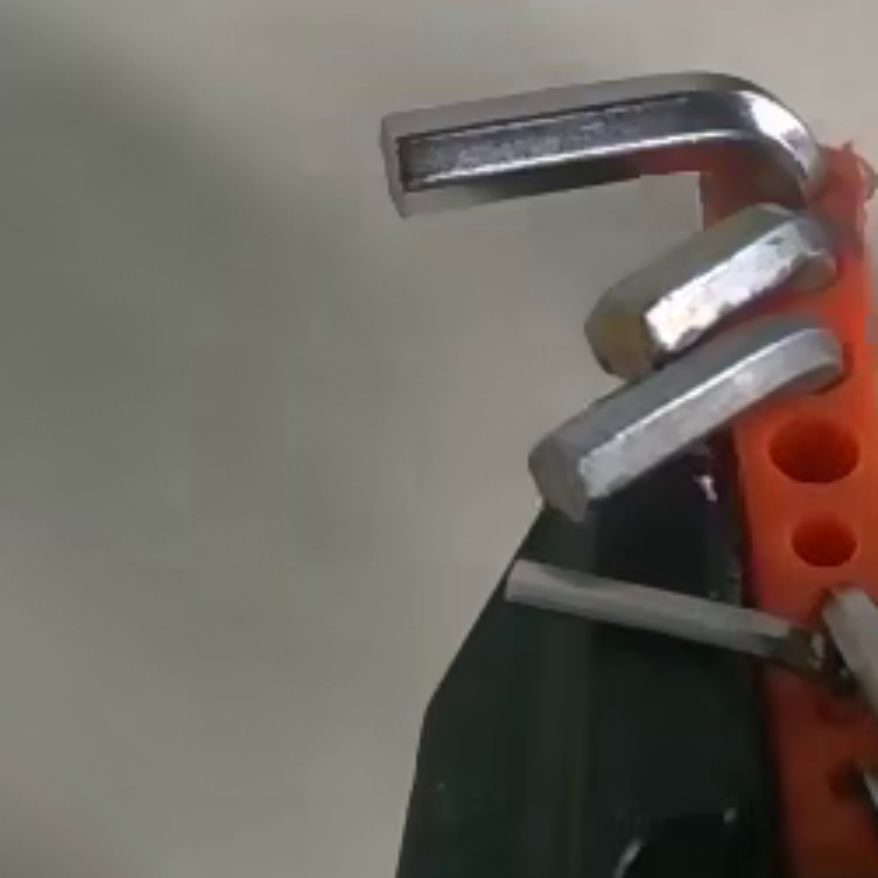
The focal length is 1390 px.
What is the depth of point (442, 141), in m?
0.081
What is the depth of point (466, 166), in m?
0.080
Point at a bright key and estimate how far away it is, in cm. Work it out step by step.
Pixel: (571, 138)
Edge pixels: (382, 149), (812, 137)
Size in the image = √((812 − 382)² + (149 − 137)²) = 430 px
Real size ≈ 2.5 cm
Depth = focal length × real size ÷ size in the image = 1390 × 2.5 ÷ 430 = 8.1 cm
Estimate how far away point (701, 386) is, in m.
0.071
